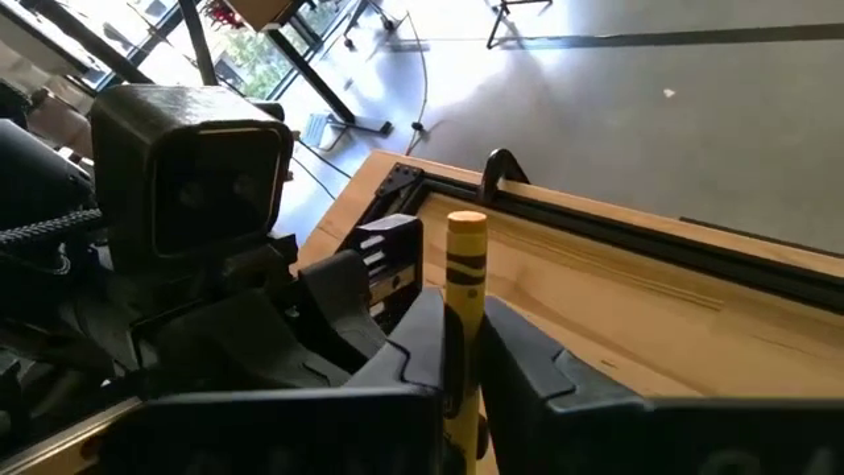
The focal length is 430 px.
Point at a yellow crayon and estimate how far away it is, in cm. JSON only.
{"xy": [467, 222], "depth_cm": 8.8}
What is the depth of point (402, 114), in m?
2.438
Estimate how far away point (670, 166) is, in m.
1.398
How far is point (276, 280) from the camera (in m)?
0.155
